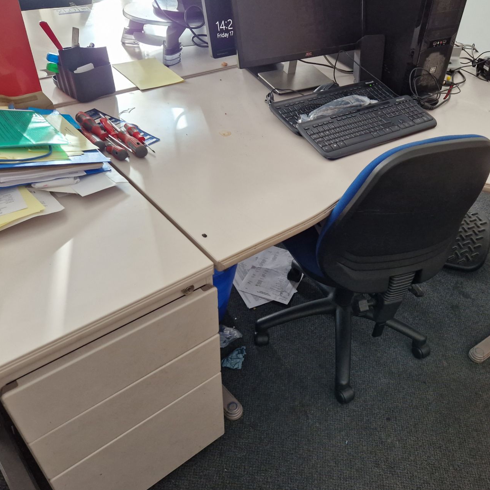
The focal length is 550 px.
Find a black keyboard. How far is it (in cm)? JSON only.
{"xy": [365, 127], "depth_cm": 162.3}
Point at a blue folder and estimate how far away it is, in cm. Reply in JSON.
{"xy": [42, 164], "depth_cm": 124.0}
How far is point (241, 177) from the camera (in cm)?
143.3
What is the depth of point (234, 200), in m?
1.36
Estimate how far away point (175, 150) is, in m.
1.50
